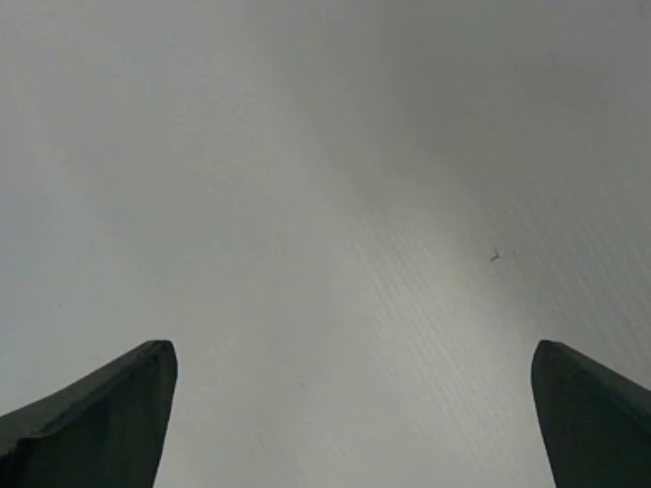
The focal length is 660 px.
Which is closer to where the photo was taken from, point (222, 431) or point (281, 79)?
A. point (281, 79)
B. point (222, 431)
Answer:
A
Which one is deeper in the image, point (138, 195) or point (502, 346)?
A. point (502, 346)
B. point (138, 195)
Answer:
B
Is point (631, 361) in front of point (272, 210), as seen from the camera?
A. No
B. Yes
Answer:
B
Distance of point (156, 254) from the lens?
A. 7 cm
B. 34 cm
C. 16 cm
Answer:
B
Measure how far point (222, 431) and point (631, 361) are from each other.
A. 11 cm
B. 40 cm
C. 21 cm
D. 77 cm
Answer:
C
what is distance between point (156, 254) and point (281, 79)
A. 29 cm
B. 18 cm
C. 11 cm
Answer:
C
Estimate the distance that separates point (502, 346) and point (138, 195).
A. 19 cm
B. 29 cm
Answer:
A
